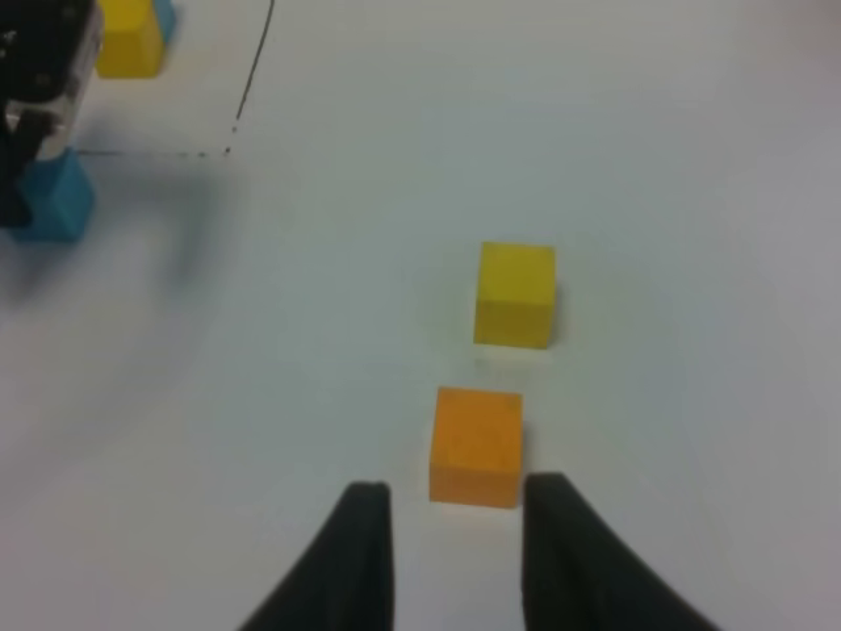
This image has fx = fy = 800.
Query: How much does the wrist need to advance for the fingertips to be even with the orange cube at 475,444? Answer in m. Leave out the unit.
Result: 0.212
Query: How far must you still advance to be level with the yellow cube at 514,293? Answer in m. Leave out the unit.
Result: 0.285
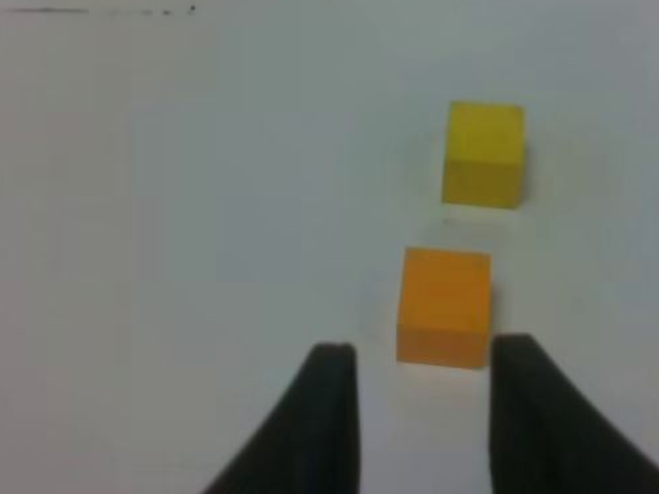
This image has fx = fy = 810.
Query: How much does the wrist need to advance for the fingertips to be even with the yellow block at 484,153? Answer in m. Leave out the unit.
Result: 0.285
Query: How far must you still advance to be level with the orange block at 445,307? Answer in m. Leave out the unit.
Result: 0.212
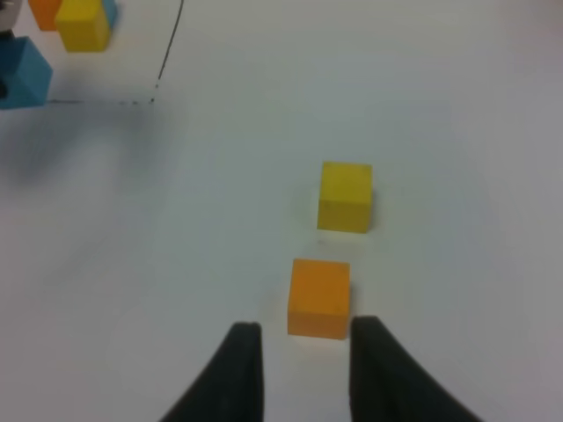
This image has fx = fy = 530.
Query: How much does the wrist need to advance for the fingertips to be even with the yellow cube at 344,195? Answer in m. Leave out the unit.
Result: 0.285
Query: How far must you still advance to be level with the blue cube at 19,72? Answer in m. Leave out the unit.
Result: 0.297
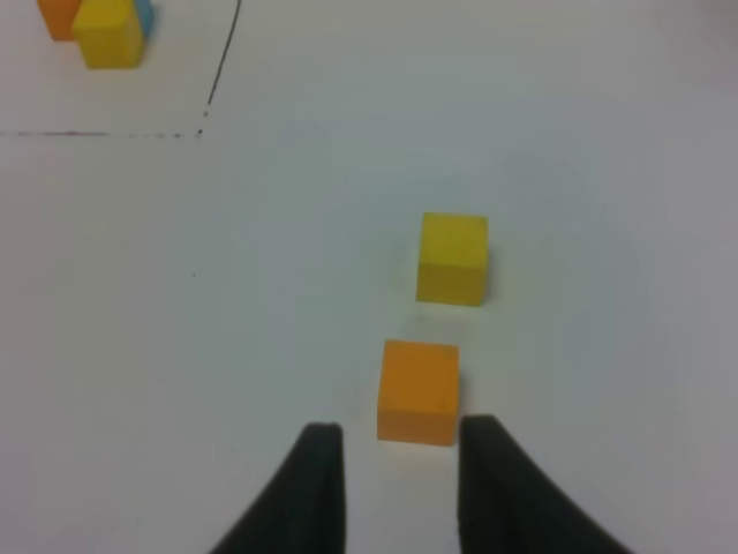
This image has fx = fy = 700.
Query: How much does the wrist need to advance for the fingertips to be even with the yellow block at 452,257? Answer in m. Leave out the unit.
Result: 0.285
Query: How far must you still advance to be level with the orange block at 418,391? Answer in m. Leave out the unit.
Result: 0.211
